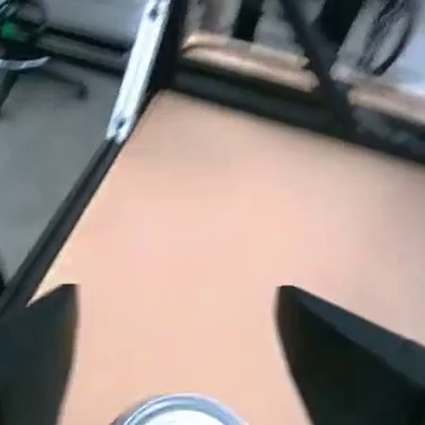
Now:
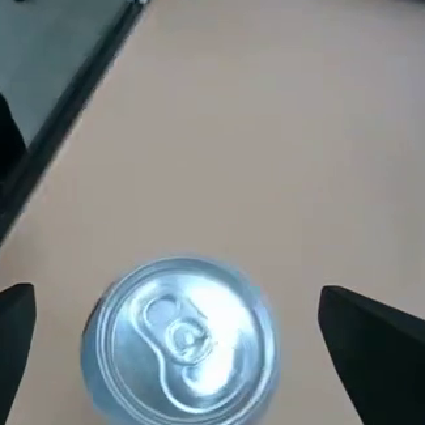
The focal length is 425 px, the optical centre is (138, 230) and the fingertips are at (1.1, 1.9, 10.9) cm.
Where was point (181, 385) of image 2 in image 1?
out of view
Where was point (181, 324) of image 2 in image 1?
out of view
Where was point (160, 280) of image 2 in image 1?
[161, 419]
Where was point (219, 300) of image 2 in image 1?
out of view
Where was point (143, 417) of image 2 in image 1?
out of view
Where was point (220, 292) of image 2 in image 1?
out of view
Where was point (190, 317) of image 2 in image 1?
out of view
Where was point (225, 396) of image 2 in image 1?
out of view
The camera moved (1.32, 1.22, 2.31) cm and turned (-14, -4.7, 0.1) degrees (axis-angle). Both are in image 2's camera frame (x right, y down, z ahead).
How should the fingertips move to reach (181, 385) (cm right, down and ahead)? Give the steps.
In image 1: out of view, so can't triangulate
Depth by eye ≈ 11.8 cm
Right of the camera = (x − centre x) × depth / focal length = (181 − 138) × 11.8 / 425 = 1.2 cm
Down from the camera = (y − centre y) × depth / focal length = (385 − 230) × 11.8 / 425 = 4.3 cm
Offset = (right, down, depth) − fingertips = (1.2, 4.3, 11.8) − (1.1, 1.9, 10.9) = (0.1, 2.4, 0.9) cm
Between the fingers? no
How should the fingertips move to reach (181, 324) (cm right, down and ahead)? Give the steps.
In image 1: out of view, so can't triangulate
Depth by eye ≈ 12.4 cm
Right of the camera = (x − centre x) × depth / focal length = (181 − 138) × 12.4 / 425 = 1.3 cm
Down from the camera = (y − centre y) × depth / focal length = (324 − 230) × 12.4 / 425 = 2.7 cm
Offset = (right, down, depth) − fingertips = (1.3, 2.7, 12.4) − (1.1, 1.9, 10.9) = (0.2, 0.8, 1.5) cm
Between the fingers? maybe
